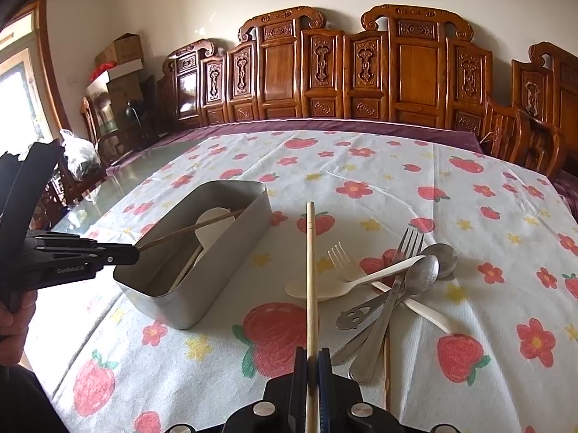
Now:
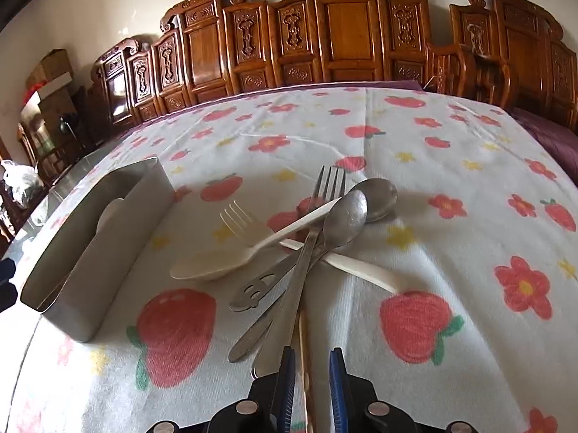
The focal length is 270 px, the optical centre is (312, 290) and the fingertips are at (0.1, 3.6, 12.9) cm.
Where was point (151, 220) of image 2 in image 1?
[253, 238]
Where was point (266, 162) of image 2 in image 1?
[353, 208]
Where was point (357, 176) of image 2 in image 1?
[428, 237]
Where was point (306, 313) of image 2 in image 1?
[389, 338]
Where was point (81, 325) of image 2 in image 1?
[185, 315]
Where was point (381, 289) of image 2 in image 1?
[440, 329]
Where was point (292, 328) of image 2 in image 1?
[379, 348]
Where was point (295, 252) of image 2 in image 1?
[384, 293]
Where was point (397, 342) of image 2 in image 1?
[446, 367]
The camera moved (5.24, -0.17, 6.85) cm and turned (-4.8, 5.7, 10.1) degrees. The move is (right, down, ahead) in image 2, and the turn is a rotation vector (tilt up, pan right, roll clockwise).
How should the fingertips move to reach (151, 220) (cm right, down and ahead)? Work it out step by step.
Match in image 1: (253, 238)
Lens distortion: too large to triangulate
Depth ≈ 23.8 cm
Right of the camera ≈ -16.8 cm
Down from the camera ≈ -7.3 cm
Offset = (right, down, depth) - fingertips = (-16.8, -7.3, 23.8) - (0.1, 3.6, 12.9) = (-16.9, -10.9, 10.9) cm
If I closed now, would that point be between the fingertips? no
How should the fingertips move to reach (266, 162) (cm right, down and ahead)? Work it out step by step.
Match in image 1: (353, 208)
Lens distortion: too large to triangulate
Depth ≈ 28.6 cm
Right of the camera ≈ -5.4 cm
Down from the camera ≈ -14.8 cm
Offset = (right, down, depth) - fingertips = (-5.4, -14.8, 28.6) - (0.1, 3.6, 12.9) = (-5.5, -18.4, 15.7) cm
If I closed now, would that point be between the fingertips? no
